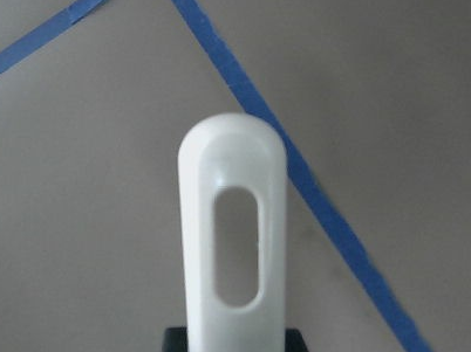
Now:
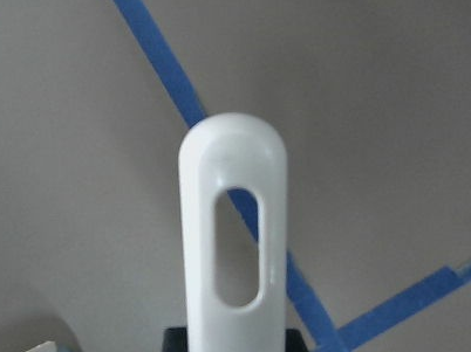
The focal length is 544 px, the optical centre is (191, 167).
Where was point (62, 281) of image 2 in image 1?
hidden
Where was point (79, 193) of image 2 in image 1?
hidden
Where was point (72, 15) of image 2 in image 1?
[193, 104]
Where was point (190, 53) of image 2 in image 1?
[304, 134]
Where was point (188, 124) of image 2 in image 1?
[305, 199]
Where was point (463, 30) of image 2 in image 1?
out of view
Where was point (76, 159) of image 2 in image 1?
hidden
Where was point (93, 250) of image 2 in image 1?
hidden
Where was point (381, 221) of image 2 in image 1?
out of view
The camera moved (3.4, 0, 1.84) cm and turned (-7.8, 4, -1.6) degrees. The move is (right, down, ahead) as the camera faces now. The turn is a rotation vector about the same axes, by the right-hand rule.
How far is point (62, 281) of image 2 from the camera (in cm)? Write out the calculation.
Same point in image 1: hidden, so can't triangulate
Depth by eye ≈ 22.2 cm
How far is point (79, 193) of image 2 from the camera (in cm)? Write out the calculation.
Same point in image 1: hidden, so can't triangulate
Depth by eye ≈ 22.2 cm
